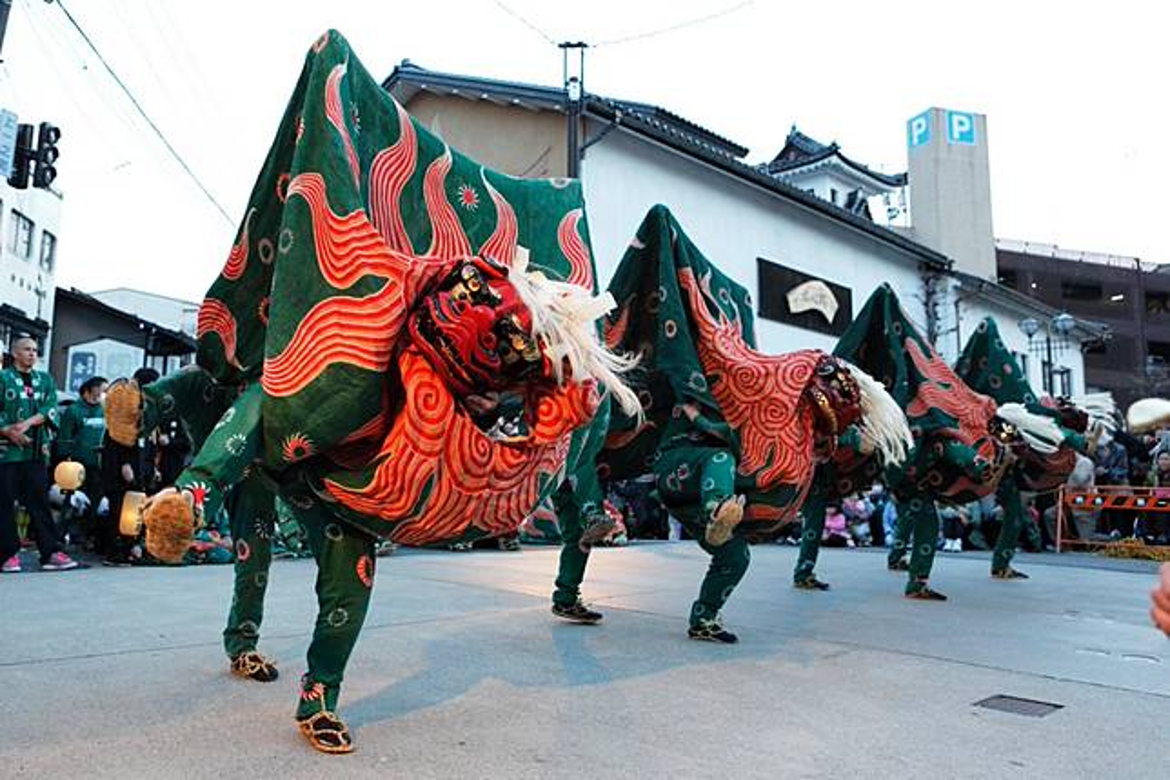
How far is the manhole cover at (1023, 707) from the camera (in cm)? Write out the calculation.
Edges: (973, 704), (1063, 708)
Physical span ≈ 34.8 cm
Span in pixels = √((1063 − 973)² + (708 − 704)²) = 90 px
Focal length ≈ 870 px
Depth = focal length × physical span ÷ span in pixels = 870 × 34.8 ÷ 90 = 336.4 cm
